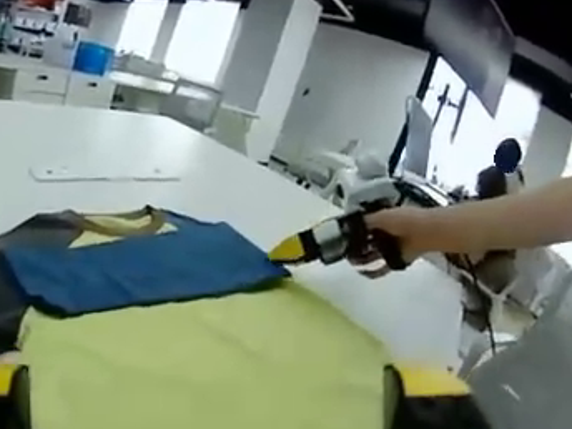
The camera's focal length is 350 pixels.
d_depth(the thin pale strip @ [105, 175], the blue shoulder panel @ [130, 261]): 19.9 cm
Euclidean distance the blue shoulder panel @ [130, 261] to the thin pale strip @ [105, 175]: 27.2 cm
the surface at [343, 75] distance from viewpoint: 511.0 cm
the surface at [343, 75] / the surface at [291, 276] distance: 522.2 cm
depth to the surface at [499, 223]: 38.7 cm
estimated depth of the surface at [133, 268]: 32.9 cm
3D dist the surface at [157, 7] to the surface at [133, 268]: 700.1 cm
